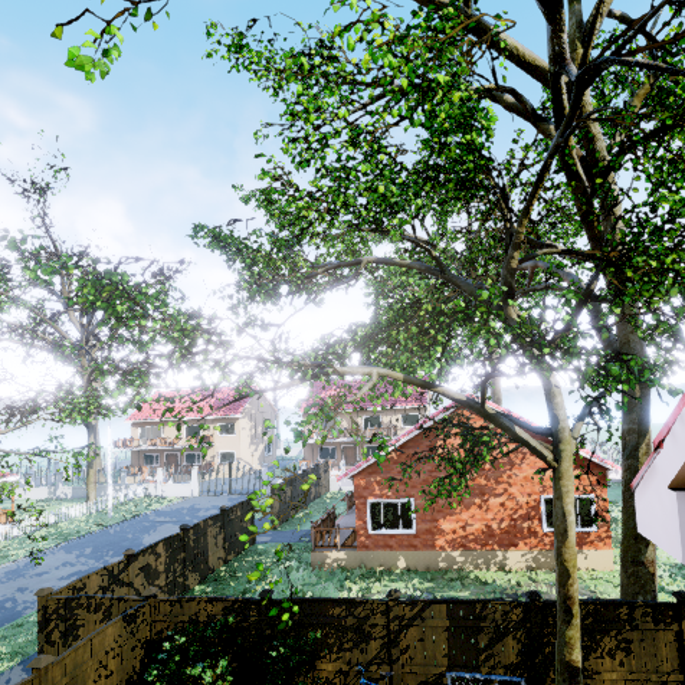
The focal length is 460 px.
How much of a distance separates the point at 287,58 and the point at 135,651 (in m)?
13.6

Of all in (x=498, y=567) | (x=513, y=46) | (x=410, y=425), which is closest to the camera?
(x=513, y=46)

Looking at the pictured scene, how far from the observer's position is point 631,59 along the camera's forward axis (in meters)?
5.70

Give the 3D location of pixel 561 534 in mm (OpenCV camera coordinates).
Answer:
(4044, 3547, 7894)

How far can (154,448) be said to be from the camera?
49583 mm

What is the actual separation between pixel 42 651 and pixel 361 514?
35.5 ft

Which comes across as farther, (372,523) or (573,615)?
(372,523)

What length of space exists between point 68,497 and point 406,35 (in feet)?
156

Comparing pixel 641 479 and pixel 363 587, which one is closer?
pixel 641 479

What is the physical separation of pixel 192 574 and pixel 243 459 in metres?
33.3

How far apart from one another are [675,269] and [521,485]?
39.3 feet

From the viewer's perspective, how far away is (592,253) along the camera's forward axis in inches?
346

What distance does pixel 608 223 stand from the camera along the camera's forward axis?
12.8m

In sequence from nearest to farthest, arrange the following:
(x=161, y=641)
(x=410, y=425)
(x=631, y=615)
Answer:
(x=631, y=615)
(x=161, y=641)
(x=410, y=425)

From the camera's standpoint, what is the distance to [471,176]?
7.81 metres

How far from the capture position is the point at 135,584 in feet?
50.2

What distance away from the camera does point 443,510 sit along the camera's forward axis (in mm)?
17968

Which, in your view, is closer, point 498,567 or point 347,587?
point 347,587

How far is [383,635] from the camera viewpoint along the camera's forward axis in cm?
1000

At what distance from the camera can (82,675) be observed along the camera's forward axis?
933cm

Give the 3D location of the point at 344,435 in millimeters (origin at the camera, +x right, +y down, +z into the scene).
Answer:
(391, 9285, 44911)

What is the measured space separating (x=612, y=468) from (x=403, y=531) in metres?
8.51

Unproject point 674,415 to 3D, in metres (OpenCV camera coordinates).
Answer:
(1.38, 0.31, 1.78)
